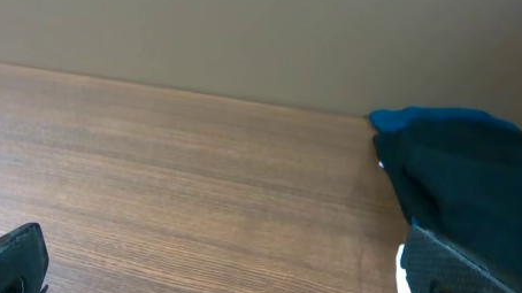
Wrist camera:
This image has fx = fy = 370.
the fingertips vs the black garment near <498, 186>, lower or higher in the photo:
lower
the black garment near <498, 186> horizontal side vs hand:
right
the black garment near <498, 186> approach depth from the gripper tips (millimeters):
187
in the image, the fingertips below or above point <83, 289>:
above
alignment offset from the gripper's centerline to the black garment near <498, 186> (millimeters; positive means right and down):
[223, 121]
